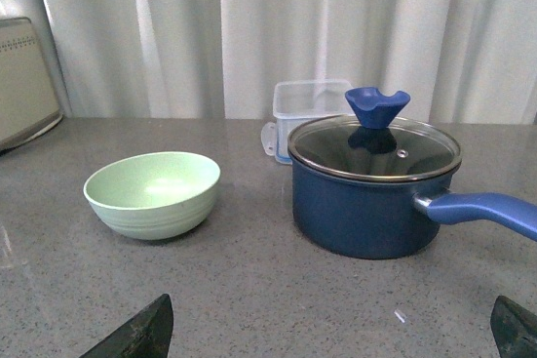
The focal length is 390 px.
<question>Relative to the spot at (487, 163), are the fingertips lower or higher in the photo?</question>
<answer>lower</answer>
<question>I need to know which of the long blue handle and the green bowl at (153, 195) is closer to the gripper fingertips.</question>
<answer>the long blue handle</answer>
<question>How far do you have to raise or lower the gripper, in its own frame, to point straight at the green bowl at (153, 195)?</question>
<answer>down by 13.2 cm</answer>
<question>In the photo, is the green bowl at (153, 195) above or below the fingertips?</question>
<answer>above</answer>
